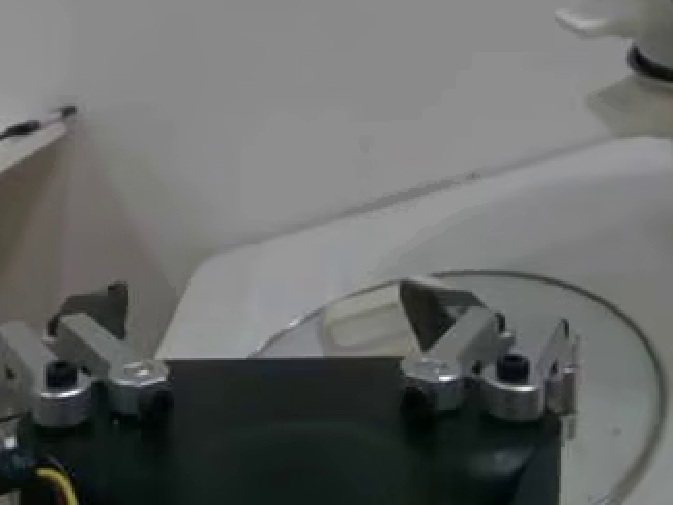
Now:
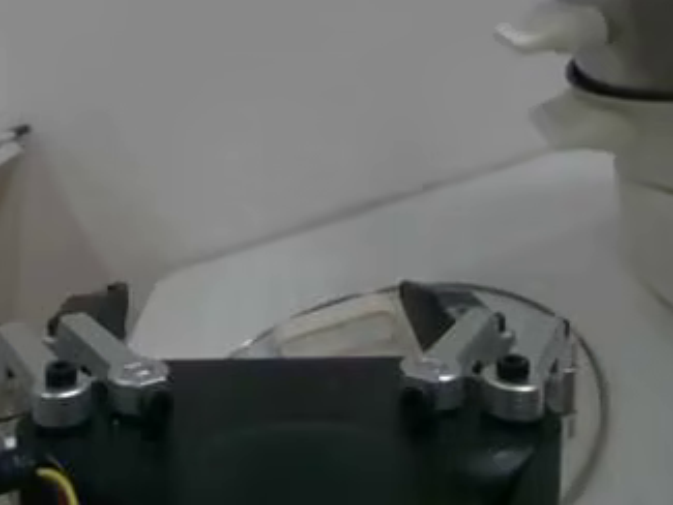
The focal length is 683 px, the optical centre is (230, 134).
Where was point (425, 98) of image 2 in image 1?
[473, 86]
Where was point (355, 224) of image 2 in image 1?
[398, 211]
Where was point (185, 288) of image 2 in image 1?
[226, 270]
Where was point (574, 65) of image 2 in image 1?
[636, 50]
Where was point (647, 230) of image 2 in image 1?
out of view
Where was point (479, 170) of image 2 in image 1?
[526, 160]
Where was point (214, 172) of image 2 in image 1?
[257, 156]
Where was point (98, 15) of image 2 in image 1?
out of view
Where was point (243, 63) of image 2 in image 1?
[288, 47]
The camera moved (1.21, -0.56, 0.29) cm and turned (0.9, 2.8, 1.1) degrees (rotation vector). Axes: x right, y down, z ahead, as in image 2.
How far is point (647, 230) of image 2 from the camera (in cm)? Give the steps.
In image 1: out of view, so can't triangulate
Depth ≈ 39.3 cm
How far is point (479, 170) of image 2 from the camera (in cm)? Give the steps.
In image 1: (526, 160)
Lens distortion: small
Corrected for the turn = (526, 160) rotated by (-0.9, -2.8, -1.1) degrees = (488, 165)
Disparity in x = 488 - 479 = 9 px, too small to triangulate
Depth ≈ 73.7 cm
